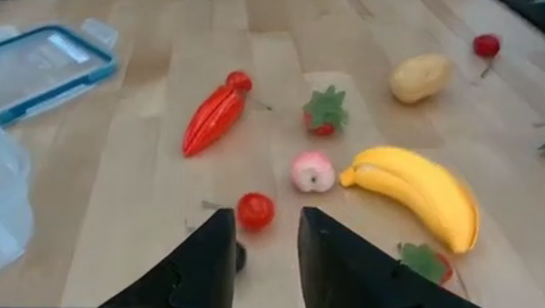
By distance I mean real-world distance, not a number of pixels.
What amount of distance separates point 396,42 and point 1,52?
1.513 ft

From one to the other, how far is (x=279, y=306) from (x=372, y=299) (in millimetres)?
194

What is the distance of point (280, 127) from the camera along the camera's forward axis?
0.38 meters

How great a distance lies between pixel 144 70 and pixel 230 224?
0.40 m

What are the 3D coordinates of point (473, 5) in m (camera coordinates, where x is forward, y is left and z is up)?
(0.581, -0.259, 0.192)

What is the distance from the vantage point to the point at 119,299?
0.206 feet

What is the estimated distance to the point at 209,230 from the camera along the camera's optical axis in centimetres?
8.9

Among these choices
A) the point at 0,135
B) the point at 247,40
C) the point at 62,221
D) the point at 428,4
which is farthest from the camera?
the point at 428,4

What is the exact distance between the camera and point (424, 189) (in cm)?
28.0

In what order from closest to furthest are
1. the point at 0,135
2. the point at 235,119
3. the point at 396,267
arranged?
the point at 396,267 → the point at 0,135 → the point at 235,119

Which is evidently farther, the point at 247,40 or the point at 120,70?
the point at 247,40

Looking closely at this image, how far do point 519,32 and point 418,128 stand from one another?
0.25 meters

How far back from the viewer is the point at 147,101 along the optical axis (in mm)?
409

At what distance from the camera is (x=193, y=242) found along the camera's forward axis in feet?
0.27

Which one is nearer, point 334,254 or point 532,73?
point 334,254

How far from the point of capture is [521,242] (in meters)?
0.29

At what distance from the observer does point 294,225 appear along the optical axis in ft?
0.96

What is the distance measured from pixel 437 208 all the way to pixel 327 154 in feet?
0.33

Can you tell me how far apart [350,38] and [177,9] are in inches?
9.61

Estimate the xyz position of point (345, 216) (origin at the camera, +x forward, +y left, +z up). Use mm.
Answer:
(300, -49, -43)

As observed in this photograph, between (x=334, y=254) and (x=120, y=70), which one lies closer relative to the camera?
(x=334, y=254)

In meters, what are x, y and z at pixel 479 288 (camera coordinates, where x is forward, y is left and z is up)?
(0.258, -0.118, -0.078)

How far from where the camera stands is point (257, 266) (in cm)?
26.7
